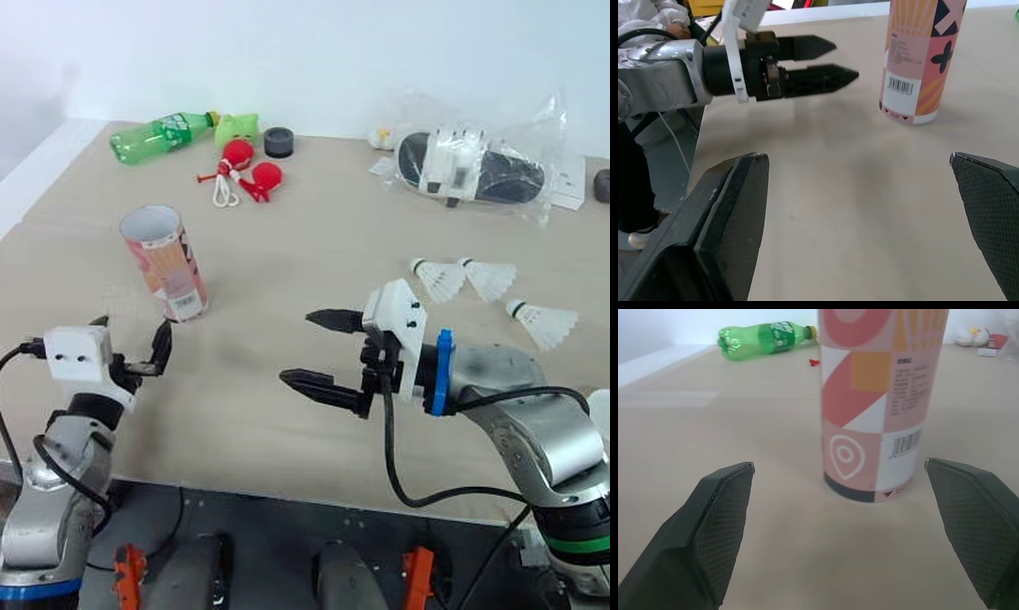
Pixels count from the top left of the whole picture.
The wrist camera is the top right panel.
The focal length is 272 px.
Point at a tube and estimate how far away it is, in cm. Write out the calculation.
Location: (926, 44)
Endpoints: (886, 39), (954, 47)
Size in the image = √((954 - 886)² + (47 - 39)²) = 68 px
Physical size ≈ 6.4 cm
Distance = focal length · physical size / size in the image = 272 · 6.4 / 68 = 25.6 cm
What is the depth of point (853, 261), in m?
0.177
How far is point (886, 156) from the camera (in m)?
0.256
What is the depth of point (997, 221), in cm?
7.5
